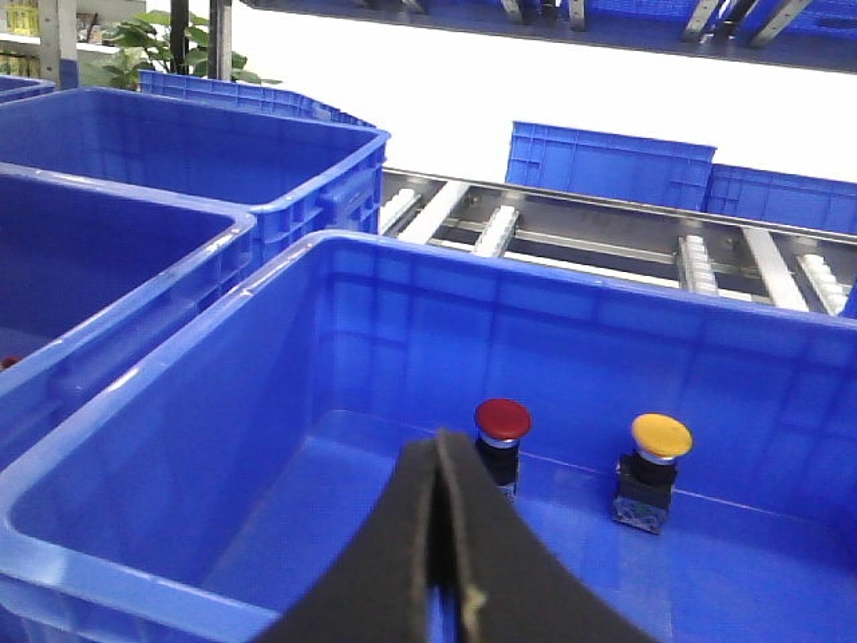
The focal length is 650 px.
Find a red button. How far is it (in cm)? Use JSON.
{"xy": [504, 418], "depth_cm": 43.1}
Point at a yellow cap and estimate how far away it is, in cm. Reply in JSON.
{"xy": [659, 434], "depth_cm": 42.3}
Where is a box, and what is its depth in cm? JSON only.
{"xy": [180, 512], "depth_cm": 34.6}
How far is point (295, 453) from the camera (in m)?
0.488
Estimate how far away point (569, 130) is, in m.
1.245
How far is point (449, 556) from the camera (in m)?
0.093
